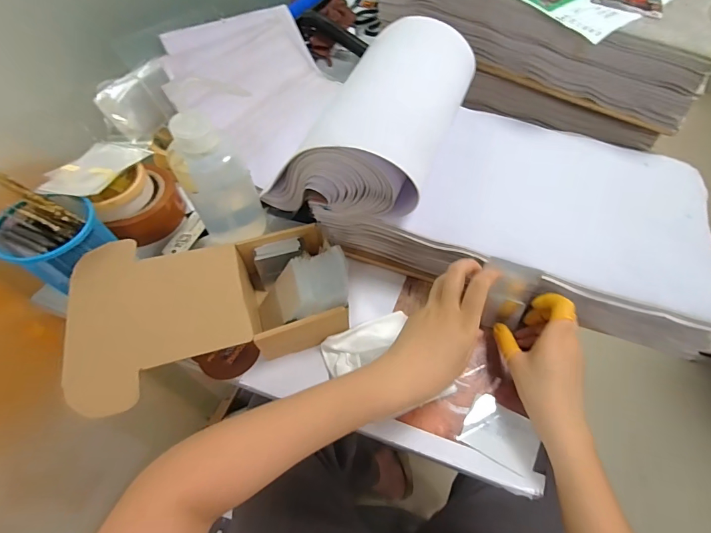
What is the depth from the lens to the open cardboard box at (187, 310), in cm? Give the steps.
Opposite edges: (65, 401), (346, 308)
Physical size across the view ≈ 31.9 cm
Apparent size = √((346 − 65)² + (401 − 308)²) = 296 px
Focal length ≈ 390 px
Distance = focal length × physical size / apparent size = 390 × 31.9 / 296 = 42.0 cm
